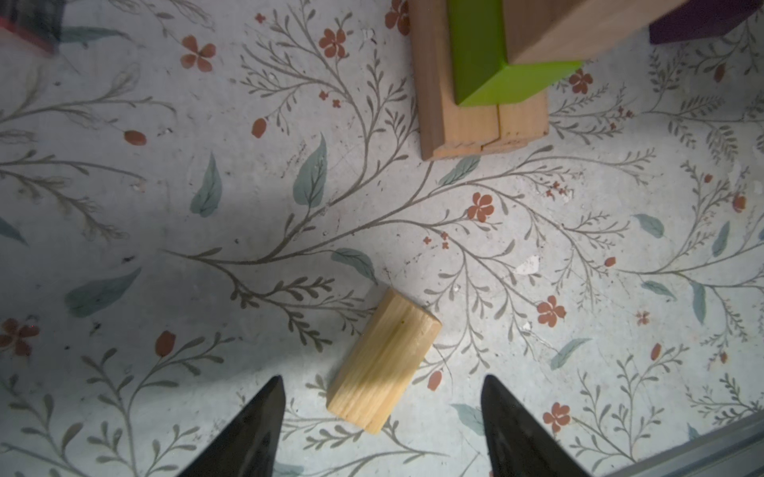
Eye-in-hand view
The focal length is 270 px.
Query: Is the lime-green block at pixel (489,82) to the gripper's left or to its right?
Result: right
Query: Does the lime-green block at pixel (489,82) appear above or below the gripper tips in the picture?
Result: Above
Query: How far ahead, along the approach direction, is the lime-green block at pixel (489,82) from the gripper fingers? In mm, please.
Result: 41
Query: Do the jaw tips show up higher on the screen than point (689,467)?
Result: Yes
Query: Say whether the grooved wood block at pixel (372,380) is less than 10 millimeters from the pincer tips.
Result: No
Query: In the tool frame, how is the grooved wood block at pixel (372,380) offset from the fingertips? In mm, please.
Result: left by 4, then down by 25, then forward by 24
